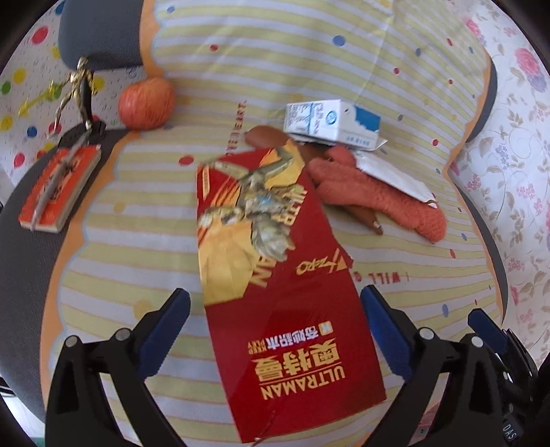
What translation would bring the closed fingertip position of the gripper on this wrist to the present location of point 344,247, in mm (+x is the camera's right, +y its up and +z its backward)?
(53, 23, -24)

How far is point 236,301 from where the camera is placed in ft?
0.334

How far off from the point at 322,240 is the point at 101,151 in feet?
0.809

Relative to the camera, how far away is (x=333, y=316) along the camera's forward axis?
9.5 centimetres

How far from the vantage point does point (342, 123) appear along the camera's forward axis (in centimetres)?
16.9

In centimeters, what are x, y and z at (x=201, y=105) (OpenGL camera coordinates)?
(-9.7, 16.9, -23.5)

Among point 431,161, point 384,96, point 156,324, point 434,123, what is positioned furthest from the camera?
point 431,161

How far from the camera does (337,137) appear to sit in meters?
0.175

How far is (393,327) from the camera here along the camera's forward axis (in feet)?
0.238

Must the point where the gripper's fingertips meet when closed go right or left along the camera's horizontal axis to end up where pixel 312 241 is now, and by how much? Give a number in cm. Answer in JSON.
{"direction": "right", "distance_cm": 2.2}

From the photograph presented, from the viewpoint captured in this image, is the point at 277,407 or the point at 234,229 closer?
the point at 277,407

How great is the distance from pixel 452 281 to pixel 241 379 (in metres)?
0.249

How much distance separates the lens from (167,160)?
0.179 metres

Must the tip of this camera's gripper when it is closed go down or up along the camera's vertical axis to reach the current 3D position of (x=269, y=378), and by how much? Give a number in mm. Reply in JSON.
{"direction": "down", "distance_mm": 32}

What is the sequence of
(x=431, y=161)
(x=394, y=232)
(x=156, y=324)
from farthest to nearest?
(x=431, y=161)
(x=394, y=232)
(x=156, y=324)

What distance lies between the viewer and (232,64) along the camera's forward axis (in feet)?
0.618

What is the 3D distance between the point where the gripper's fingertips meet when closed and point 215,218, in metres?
0.057

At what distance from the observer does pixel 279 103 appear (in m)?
0.237

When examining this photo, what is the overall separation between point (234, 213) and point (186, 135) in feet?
0.466

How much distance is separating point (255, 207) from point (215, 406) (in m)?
0.125

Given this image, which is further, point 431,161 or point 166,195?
point 431,161

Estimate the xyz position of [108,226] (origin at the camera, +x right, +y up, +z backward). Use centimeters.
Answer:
(-13.1, 0.4, -13.1)

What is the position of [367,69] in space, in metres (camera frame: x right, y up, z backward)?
(0.118, 0.207, -0.191)

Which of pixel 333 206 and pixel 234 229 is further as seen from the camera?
pixel 333 206

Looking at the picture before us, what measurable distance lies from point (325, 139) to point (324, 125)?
0.013 meters

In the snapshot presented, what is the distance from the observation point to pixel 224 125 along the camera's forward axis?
0.771 feet

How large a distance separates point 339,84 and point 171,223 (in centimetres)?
25.3
